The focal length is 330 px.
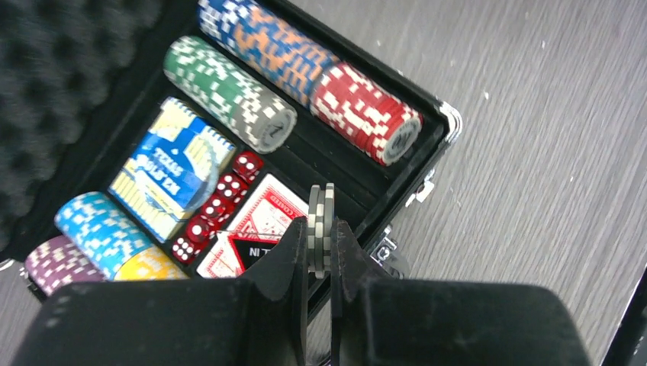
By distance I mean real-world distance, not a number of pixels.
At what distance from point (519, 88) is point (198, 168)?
0.758 feet

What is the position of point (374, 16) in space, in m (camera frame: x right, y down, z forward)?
(0.039, -0.127, 0.249)

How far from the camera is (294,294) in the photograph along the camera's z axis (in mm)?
74

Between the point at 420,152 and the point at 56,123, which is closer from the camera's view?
the point at 420,152

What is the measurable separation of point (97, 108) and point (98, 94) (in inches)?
0.45

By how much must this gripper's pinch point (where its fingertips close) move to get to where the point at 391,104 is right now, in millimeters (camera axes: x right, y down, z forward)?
(44, -66, 49)

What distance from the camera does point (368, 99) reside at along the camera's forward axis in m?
0.199

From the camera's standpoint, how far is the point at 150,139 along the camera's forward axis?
9.66 inches

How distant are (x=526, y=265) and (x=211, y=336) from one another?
9.47 inches

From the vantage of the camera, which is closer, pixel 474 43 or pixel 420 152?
pixel 420 152

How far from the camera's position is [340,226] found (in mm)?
125

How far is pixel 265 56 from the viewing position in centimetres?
21.6

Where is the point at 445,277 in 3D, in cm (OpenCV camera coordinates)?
(8.5, 6.6, 22.9)

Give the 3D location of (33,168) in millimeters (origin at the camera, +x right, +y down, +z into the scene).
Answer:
(-213, -12, 239)

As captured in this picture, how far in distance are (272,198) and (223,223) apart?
0.042 meters

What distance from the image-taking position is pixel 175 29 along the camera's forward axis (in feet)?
0.778

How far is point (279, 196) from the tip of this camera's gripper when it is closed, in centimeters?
8.5

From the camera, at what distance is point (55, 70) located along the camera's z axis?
0.703 ft

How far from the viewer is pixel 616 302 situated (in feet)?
0.678

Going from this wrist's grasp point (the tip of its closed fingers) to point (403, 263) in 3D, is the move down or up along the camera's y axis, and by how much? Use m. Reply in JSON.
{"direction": "down", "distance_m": 0.038}

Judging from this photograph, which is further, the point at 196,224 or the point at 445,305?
the point at 196,224

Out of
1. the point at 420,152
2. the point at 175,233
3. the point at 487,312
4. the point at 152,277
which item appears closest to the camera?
the point at 487,312

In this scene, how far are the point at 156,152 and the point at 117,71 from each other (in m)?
0.066

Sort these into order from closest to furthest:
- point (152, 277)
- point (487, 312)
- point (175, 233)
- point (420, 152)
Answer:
point (487, 312), point (420, 152), point (152, 277), point (175, 233)

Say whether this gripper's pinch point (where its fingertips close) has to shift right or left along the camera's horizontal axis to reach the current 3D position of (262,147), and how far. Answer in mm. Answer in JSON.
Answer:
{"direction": "left", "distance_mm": 39}

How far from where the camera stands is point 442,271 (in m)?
0.229

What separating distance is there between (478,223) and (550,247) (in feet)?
0.153
